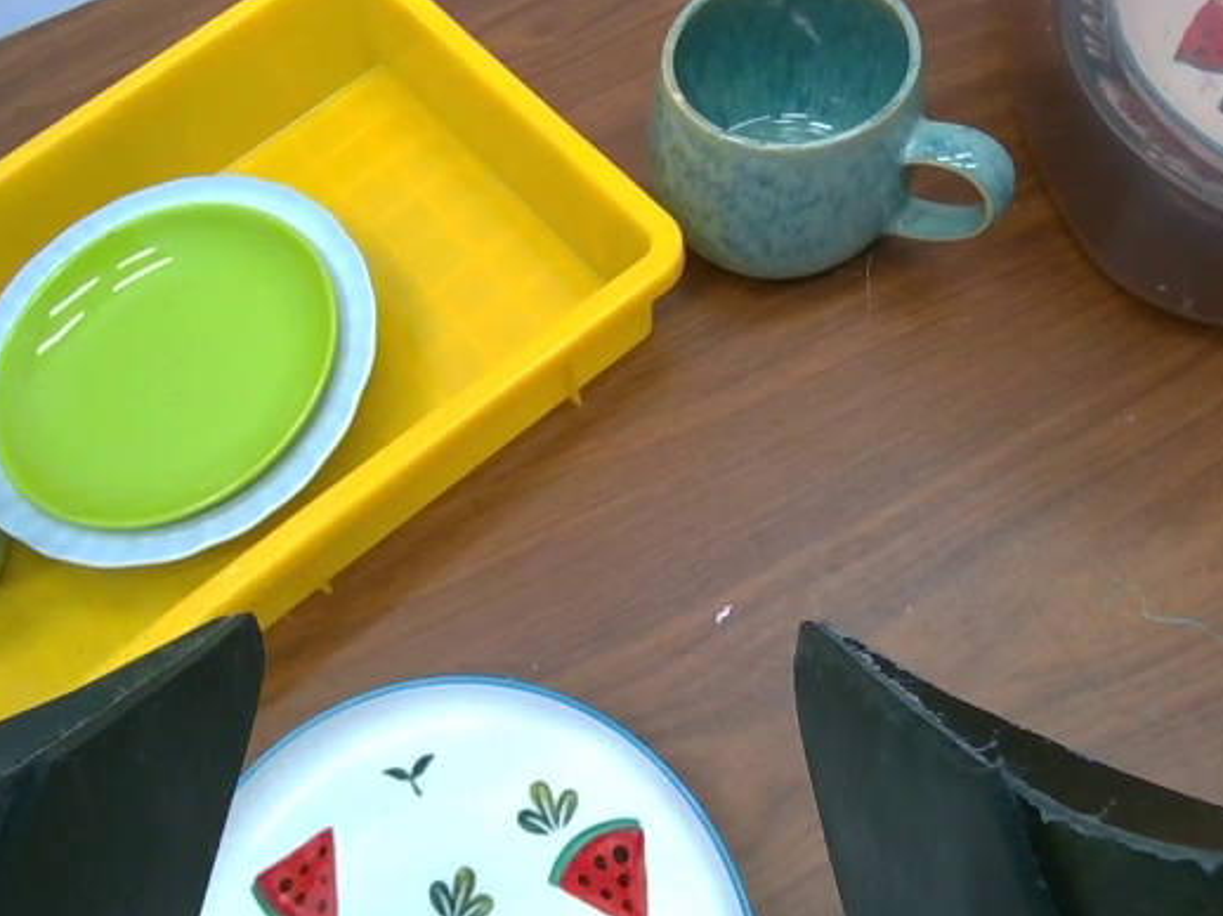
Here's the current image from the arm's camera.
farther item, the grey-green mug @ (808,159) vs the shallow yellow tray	shallow yellow tray
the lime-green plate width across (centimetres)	15
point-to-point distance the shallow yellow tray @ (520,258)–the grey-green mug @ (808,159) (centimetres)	14
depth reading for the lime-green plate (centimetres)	38
